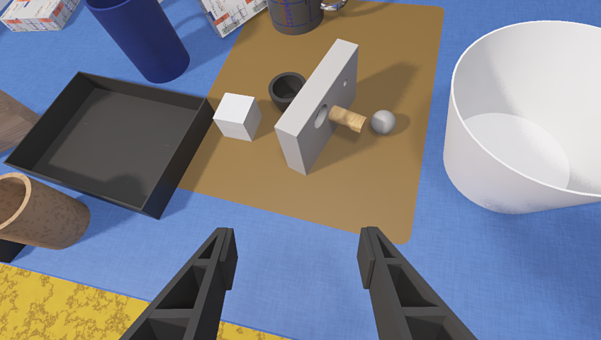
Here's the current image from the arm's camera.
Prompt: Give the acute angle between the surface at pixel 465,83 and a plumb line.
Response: 12 deg.

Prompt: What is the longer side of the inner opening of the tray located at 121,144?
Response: 20 cm.

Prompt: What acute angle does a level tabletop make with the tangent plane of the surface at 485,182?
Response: 78 deg.

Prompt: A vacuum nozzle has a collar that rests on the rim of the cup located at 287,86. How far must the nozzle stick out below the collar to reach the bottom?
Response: 3 cm.

